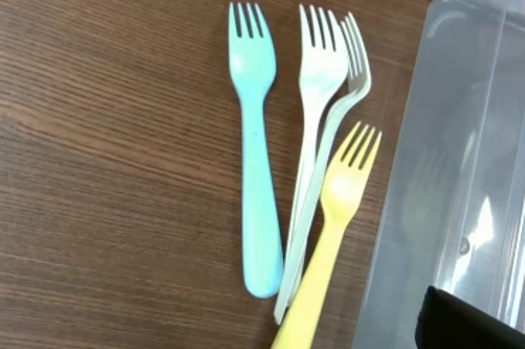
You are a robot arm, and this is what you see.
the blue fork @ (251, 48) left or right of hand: Right
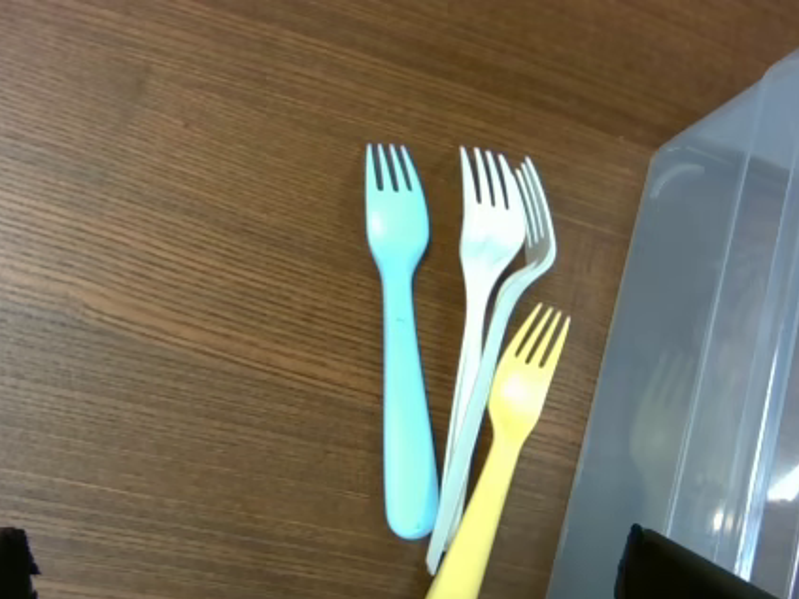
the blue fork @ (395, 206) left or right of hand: Right
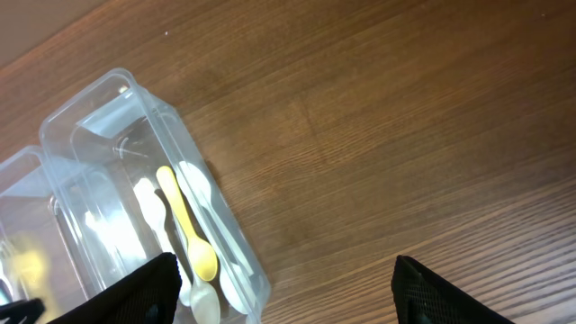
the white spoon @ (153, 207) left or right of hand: Left
